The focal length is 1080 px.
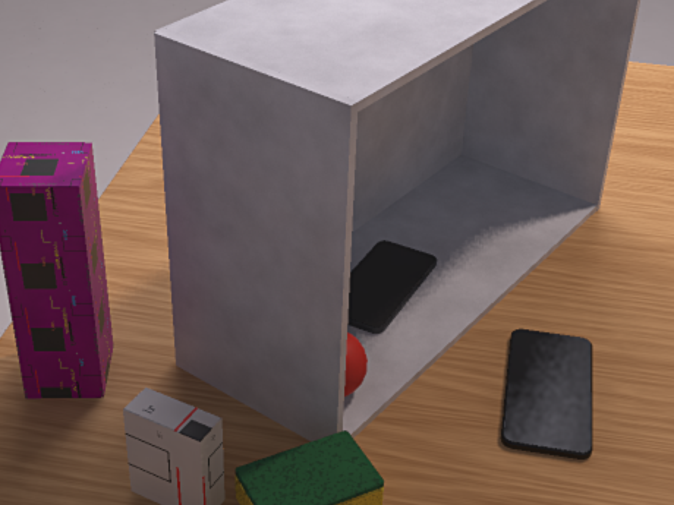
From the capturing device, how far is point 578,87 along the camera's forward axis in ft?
3.85

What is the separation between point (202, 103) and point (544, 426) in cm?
39.7

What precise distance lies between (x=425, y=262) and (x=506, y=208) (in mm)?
158

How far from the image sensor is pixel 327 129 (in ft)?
2.43

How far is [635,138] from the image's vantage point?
1.38 metres

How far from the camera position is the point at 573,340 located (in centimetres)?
102.2

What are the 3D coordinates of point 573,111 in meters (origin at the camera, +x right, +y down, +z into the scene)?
(0.261, -0.155, 1.190)

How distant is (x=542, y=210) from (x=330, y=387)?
44.9 cm

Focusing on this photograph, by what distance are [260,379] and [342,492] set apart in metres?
0.14

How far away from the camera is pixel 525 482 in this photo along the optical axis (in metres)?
0.88

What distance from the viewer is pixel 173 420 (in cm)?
80.1

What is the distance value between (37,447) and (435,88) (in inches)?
22.72

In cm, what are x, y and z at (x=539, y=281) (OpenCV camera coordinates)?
(20.9, 3.0, 111.2)

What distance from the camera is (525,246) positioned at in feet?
3.78

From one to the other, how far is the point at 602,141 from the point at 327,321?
1.625 ft

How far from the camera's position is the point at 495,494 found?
0.87 m

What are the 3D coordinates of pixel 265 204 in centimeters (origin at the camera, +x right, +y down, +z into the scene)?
(-5.3, -3.6, 81.3)

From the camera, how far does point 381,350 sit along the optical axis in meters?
1.00
